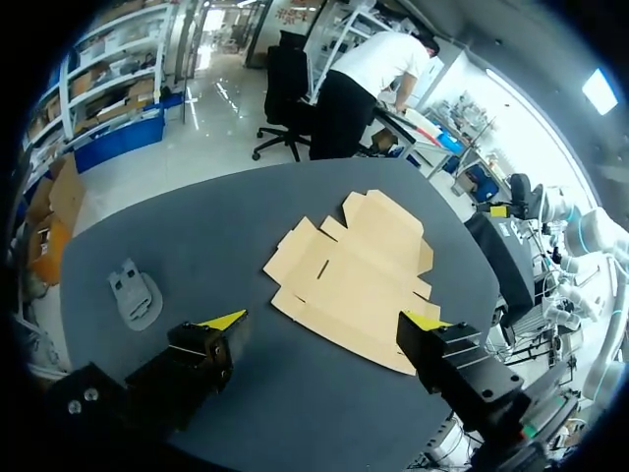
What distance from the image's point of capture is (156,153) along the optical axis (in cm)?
119.5

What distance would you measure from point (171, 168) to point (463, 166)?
171.08 inches

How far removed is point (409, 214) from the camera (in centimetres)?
53.1

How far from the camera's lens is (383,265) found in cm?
41.6

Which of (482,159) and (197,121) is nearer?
(197,121)

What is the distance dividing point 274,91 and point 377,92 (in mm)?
746

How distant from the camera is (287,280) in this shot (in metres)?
0.327

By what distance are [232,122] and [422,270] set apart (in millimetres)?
2169

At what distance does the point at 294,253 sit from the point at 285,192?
5.94 inches

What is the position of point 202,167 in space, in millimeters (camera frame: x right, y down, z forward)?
(-907, -568, 1298)

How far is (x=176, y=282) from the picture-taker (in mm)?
254

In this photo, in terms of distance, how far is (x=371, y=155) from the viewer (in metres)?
1.968

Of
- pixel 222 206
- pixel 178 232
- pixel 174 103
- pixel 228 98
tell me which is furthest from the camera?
pixel 228 98

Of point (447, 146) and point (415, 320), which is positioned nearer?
point (415, 320)

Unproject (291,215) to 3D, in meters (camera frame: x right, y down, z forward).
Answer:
(-0.063, -0.053, 0.403)

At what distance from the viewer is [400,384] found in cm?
28.6

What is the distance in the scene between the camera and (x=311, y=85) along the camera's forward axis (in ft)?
7.259
